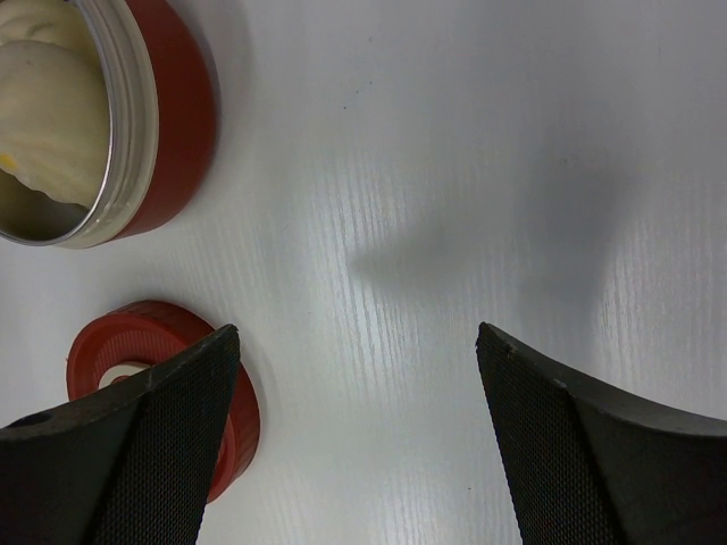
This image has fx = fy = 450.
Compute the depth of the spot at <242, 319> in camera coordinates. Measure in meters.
0.219

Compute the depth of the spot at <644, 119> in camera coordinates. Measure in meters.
0.142

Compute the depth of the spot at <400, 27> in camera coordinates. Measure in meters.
0.161

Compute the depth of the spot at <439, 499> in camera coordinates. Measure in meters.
0.205

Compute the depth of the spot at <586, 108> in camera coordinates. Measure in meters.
0.147

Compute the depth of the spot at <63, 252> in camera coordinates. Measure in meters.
0.252

